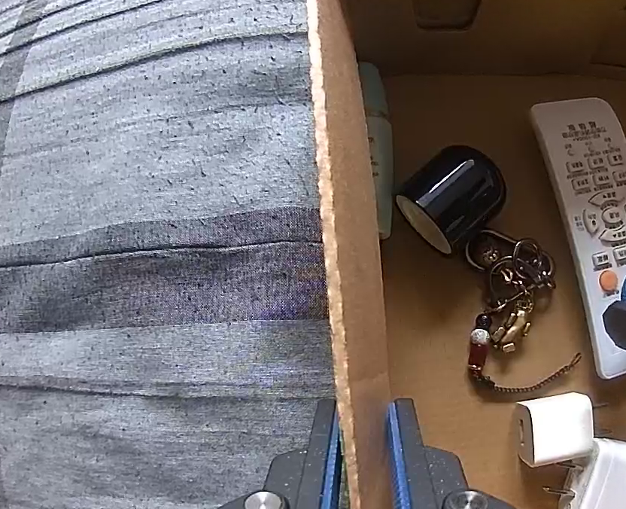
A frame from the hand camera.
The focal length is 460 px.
How far from the camera would you say pixel (303, 327) is? Roughly 21.0 centimetres.
I'd like the distance from the camera to pixel (463, 76). Roughly 22.2 centimetres.
I'd like the distance from the camera to pixel (489, 471). Roughly 18.6 centimetres.
distance from camera to pixel (292, 196)? Roughly 22.3 centimetres.
camera to pixel (9, 214) distance pls Roughly 24.8 centimetres.
Depth estimate for pixel (234, 486), please. Roughly 19.9 centimetres.
Give me the range from the camera to pixel (496, 32). Roughly 19.3 centimetres.
If I drew a straight line from pixel (496, 32) to pixel (9, 214), how long would it be? Roughly 29.5 centimetres.
